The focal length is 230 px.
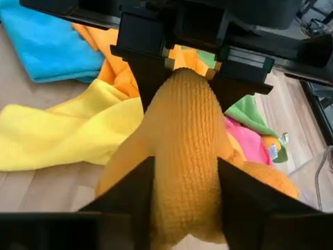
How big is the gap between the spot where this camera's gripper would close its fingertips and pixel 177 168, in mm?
20

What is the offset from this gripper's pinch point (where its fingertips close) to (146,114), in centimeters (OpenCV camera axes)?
(-2.0, -2.5, 1.1)

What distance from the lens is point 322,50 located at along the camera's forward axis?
0.353 ft

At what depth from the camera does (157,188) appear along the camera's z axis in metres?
0.089

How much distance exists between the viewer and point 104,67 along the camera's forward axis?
0.355 meters

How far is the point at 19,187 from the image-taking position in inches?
9.76

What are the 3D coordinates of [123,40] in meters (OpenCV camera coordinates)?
(-0.022, -0.044, 0.118)

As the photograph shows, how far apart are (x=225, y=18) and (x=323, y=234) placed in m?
0.092

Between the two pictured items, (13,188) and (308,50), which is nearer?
(308,50)

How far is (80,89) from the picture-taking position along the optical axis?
35.6 centimetres

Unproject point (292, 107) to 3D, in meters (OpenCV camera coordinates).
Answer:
(0.326, -0.046, 0.583)

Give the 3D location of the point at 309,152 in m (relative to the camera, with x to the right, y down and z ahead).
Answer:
(0.320, 0.063, 0.502)

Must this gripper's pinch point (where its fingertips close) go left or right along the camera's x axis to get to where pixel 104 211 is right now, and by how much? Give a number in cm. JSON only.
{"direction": "left", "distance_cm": 2.6}

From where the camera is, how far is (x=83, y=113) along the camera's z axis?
1.057 ft

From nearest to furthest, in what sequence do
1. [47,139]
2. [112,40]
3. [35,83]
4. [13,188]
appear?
1. [13,188]
2. [47,139]
3. [35,83]
4. [112,40]

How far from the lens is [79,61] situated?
0.345 metres

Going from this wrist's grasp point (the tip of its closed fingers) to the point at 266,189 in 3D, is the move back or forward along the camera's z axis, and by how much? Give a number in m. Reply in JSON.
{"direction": "back", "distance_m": 0.038}

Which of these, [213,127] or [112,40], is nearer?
[213,127]

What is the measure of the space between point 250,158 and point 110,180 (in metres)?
0.285

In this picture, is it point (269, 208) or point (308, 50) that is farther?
point (308, 50)

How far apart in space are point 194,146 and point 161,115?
2.5 cm

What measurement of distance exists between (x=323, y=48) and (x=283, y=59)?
17 millimetres

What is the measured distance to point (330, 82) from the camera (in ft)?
0.359

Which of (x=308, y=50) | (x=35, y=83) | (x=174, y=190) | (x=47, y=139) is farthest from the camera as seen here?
(x=35, y=83)

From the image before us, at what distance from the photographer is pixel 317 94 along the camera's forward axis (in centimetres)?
65.1

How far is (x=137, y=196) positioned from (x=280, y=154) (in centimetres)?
40.3

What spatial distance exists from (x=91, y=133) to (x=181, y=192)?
227mm
